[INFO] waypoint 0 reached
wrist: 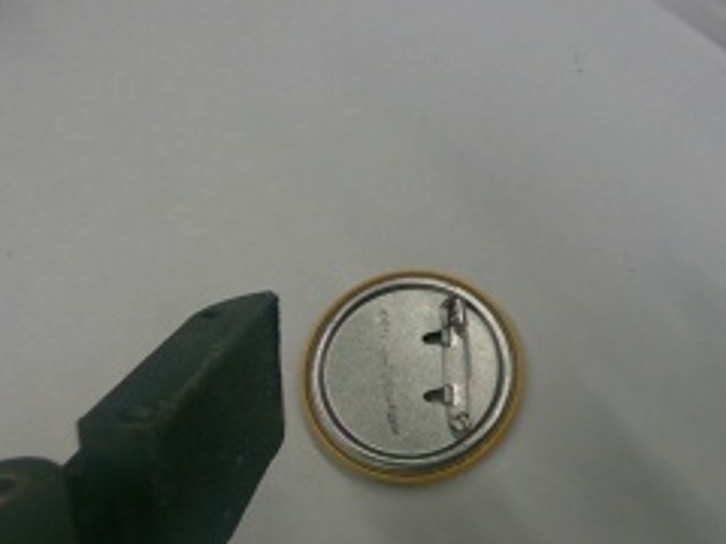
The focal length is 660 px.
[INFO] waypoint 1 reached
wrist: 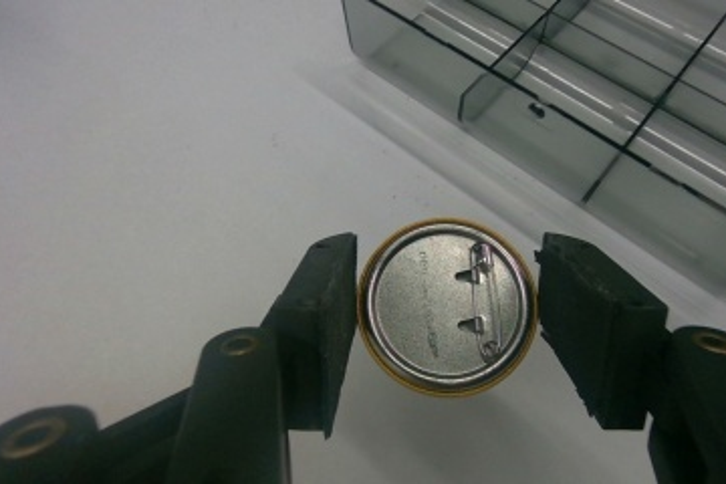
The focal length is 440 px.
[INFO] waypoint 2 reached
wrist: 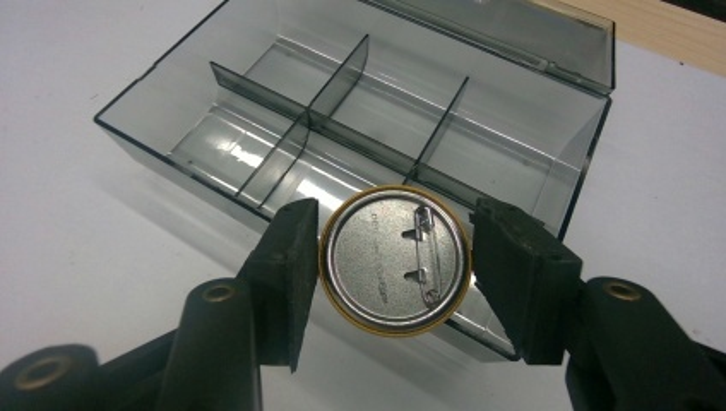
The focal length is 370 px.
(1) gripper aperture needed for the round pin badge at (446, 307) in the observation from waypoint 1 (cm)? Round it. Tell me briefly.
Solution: 4 cm, roughly.
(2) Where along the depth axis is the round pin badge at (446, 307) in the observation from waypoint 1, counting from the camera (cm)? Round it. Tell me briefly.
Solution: About 10 cm.
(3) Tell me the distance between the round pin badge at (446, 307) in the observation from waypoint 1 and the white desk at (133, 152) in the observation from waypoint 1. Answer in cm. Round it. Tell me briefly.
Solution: Around 16 cm, point to point.
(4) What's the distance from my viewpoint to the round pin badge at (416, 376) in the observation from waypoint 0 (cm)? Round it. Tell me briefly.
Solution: 13 cm, roughly.
